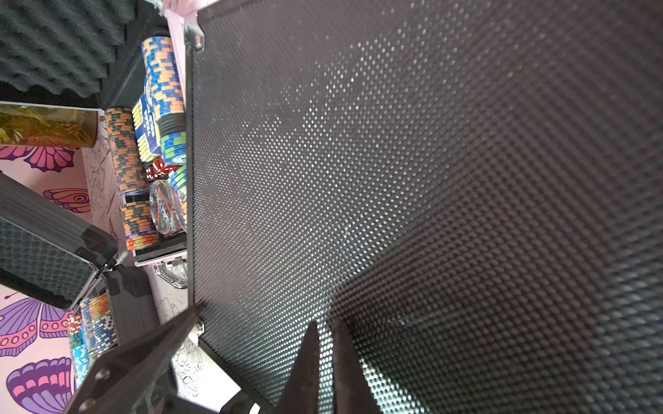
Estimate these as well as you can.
The depth gap between the spot at (555, 47) and the farther spot at (143, 186) is 246 mm.
The dimpled lid at (395, 178) is at a depth of 79 mm.
Given the spot at (136, 277) and the spot at (469, 361), the farther one from the lens is the spot at (136, 277).
